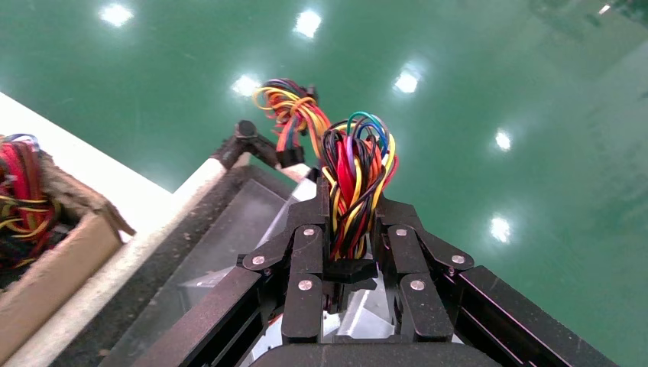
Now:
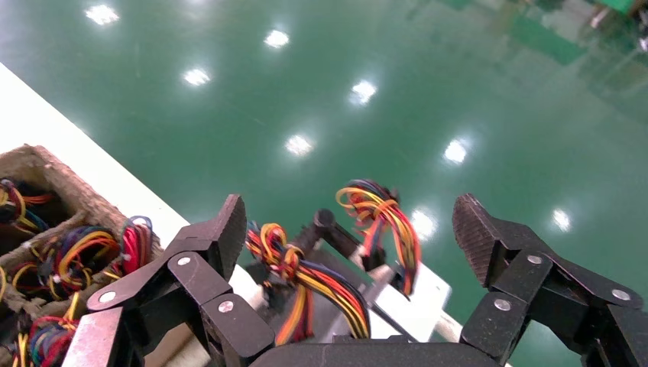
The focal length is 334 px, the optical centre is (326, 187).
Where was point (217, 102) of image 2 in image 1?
[141, 37]
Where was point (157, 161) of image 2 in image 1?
[80, 108]
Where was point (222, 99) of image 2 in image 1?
[147, 34]
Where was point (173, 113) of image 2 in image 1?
[90, 52]
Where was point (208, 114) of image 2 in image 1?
[133, 51]
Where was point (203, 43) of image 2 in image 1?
out of view
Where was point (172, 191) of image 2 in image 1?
[104, 139]
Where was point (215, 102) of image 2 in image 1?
[139, 38]
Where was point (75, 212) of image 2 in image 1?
out of view
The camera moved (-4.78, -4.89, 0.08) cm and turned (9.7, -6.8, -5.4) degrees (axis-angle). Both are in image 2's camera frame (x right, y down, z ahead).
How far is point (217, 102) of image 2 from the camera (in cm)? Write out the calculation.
In image 1: (141, 37)
Lens distortion: small
Without the rotation = (141, 37) rotated by (-9.7, 6.8, 5.4) degrees = (209, 94)
Shift in x = 209 - 217 = -8 px, too small to triangulate
Depth by eye ≈ 182.3 cm
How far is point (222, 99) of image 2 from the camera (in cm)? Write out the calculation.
In image 1: (147, 34)
Lens distortion: small
Without the rotation = (147, 34) rotated by (-9.7, 6.8, 5.4) degrees = (215, 91)
Shift in y = 91 - 99 = -8 px, too small to triangulate
Depth by eye ≈ 184.3 cm
